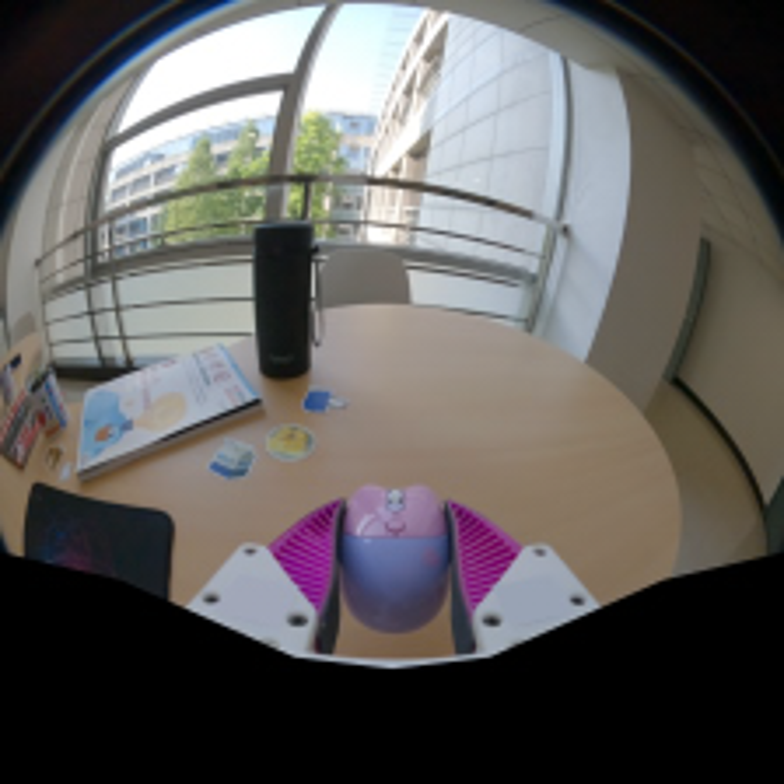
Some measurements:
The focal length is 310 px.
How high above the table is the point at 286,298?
0.118 metres

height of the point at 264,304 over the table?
0.109 metres

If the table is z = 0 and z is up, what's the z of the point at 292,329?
0.075 metres

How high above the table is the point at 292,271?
0.154 metres

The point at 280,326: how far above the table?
0.081 metres

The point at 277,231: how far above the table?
0.205 metres

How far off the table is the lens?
0.233 metres

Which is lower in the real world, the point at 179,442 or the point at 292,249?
the point at 179,442

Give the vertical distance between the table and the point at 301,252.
0.177 metres

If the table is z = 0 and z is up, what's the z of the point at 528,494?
0.000 metres

